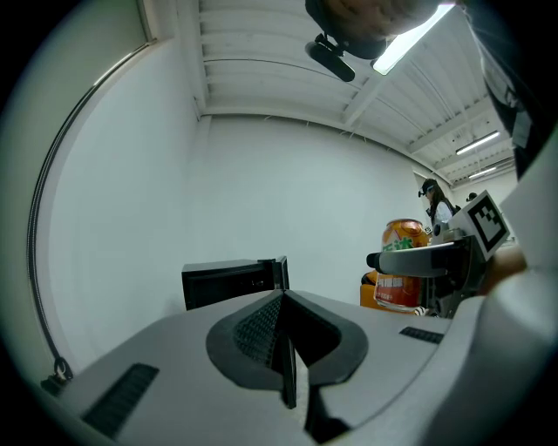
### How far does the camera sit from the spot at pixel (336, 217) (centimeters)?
approx. 144.2 cm

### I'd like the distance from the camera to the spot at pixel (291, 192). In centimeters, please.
approx. 136.9 cm

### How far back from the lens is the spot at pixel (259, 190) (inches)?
approx. 51.3 in

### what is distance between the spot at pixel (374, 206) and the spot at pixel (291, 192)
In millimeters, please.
approx. 1214 mm

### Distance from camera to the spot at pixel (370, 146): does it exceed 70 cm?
yes

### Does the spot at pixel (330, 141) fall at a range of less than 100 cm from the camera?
no

